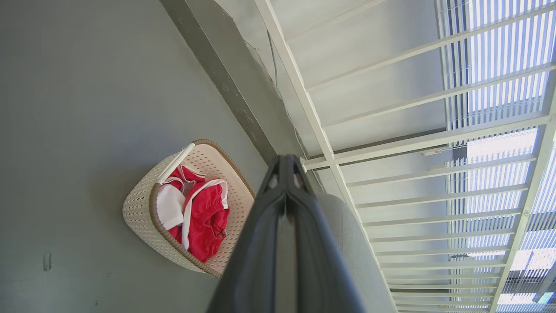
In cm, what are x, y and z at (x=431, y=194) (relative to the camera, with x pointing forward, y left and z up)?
(110.7, -82.8, -24.8)

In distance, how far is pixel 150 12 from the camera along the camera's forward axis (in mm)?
588

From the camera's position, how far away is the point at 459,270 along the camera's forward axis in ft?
4.280

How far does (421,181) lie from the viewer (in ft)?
3.519

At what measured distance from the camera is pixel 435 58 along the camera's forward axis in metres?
0.767

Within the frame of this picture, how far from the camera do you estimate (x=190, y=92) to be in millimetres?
656

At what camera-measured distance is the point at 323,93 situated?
37.05 inches

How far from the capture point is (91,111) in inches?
16.19

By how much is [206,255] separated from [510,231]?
1.540 m

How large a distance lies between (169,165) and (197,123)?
304 mm

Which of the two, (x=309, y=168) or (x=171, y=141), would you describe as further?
(x=309, y=168)

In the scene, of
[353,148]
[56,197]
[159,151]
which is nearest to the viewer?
[56,197]

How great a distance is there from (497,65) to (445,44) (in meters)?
0.216

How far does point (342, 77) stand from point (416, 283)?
5.467 feet

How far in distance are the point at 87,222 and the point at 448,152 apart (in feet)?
4.202

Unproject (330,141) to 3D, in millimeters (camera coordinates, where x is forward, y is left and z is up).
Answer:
(1113, -283, 39)

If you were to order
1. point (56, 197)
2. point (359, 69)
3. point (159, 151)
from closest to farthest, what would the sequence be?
point (56, 197), point (159, 151), point (359, 69)

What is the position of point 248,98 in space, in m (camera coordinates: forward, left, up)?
(0.818, 0.111, 0.192)

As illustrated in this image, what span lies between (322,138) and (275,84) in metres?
0.362

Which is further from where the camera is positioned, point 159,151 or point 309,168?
point 309,168

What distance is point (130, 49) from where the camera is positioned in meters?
0.512

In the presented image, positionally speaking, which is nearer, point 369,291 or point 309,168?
point 369,291

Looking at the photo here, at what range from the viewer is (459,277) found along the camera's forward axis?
131.1cm
